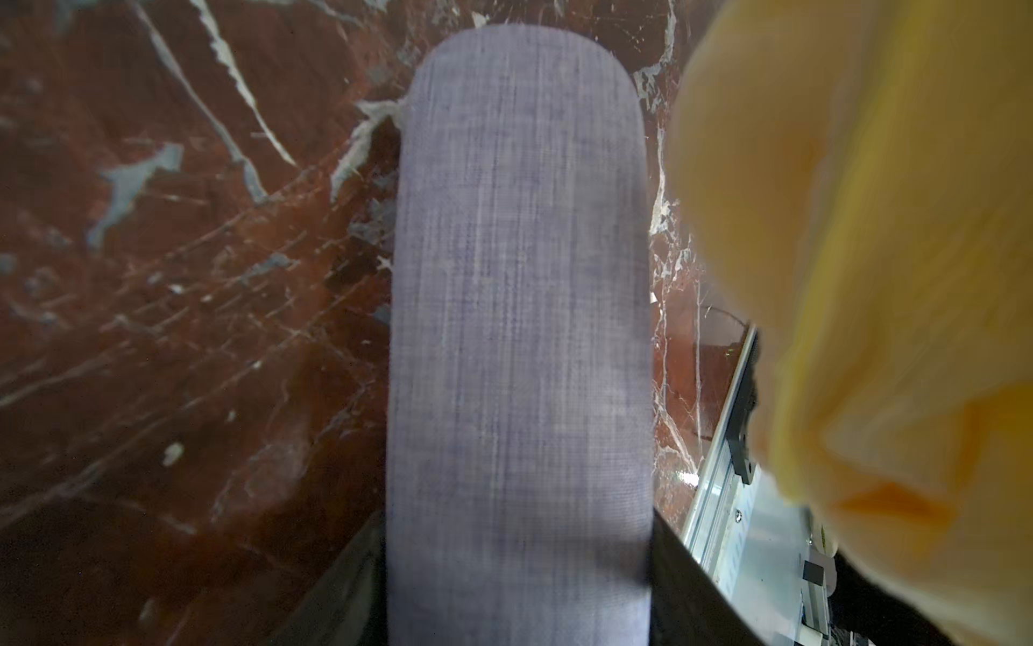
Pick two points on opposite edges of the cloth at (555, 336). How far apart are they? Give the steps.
Actual size ~ 5.6 cm
Edges: (391, 335), (650, 337)
Size in the image = sqrt((650 - 391)**2 + (337 - 335)**2) = 259 px
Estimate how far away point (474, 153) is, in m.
0.076
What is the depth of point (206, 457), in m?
0.073
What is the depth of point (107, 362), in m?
0.064
